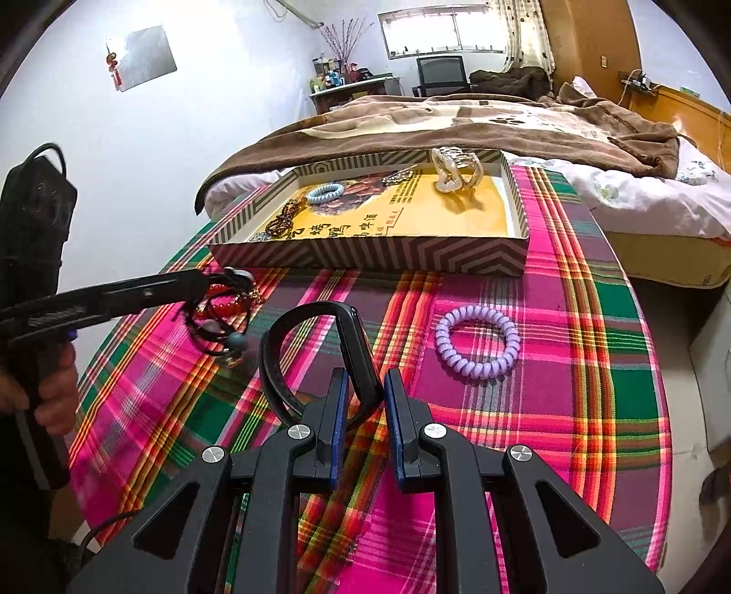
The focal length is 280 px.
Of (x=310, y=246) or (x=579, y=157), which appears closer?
(x=310, y=246)

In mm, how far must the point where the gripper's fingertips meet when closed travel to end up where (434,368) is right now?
49

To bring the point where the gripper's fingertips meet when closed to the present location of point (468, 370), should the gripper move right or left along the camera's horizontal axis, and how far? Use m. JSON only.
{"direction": "right", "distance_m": 0.057}

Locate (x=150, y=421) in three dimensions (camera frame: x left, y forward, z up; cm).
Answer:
(17.5, 16.9, -9.4)

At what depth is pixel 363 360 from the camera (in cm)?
11.6

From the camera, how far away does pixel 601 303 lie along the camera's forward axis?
0.495 ft

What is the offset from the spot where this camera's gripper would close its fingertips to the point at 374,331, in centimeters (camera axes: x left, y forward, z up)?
(-0.6, 5.8, 2.0)

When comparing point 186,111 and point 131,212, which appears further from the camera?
point 186,111

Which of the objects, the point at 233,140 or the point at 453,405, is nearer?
the point at 453,405

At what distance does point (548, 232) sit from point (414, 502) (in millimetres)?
250

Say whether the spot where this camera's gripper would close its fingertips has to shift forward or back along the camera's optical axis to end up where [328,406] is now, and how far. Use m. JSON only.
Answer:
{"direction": "back", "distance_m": 0.038}

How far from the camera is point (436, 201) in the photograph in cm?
28.9

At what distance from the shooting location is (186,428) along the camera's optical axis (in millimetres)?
161

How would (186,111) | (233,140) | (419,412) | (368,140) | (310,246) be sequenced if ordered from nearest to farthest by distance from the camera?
1. (419,412)
2. (310,246)
3. (368,140)
4. (186,111)
5. (233,140)

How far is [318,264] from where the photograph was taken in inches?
9.84

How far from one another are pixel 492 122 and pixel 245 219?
0.940 m

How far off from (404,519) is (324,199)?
34.8 centimetres

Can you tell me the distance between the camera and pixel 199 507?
0.044 m

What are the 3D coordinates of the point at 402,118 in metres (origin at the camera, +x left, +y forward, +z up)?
(-0.147, 0.877, 0.705)

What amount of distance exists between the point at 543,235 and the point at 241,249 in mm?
298

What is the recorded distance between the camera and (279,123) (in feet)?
5.861

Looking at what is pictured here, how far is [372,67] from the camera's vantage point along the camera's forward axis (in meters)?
1.983

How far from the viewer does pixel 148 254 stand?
3.629ft

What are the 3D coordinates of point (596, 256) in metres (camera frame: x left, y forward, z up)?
(-0.207, 0.182, 0.044)

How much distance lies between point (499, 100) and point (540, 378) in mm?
1855

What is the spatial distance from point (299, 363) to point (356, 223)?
169 mm

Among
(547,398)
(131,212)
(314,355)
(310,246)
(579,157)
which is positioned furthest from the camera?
(131,212)
